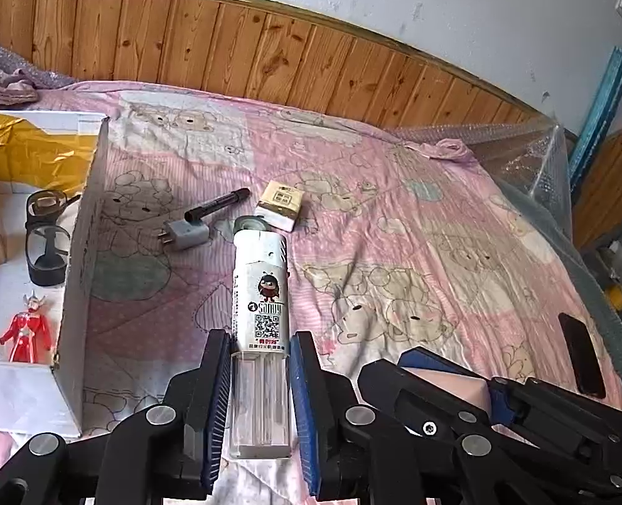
<question>Determine whether the spot at (165,39) is positioned farther from the camera than the spot at (31,322). Answer yes or no.</question>
<answer>yes</answer>
<question>Estimate how far from the lens the spot at (173,68) is.</question>
<answer>0.661 m</answer>
<question>How much distance separates the camera from the spot at (389,308)?</question>
<answer>0.472 m</answer>
<question>Tell me the distance from the viewpoint to the spot at (236,217).</question>
<answer>0.485 m</answer>
<question>What's the straight distance from the spot at (389,308) over to the spot at (165,39)?</question>
<answer>0.615 m</answer>
<question>How far from the spot at (173,68) is the spot at (476,342)?</question>
<answer>0.711 m</answer>
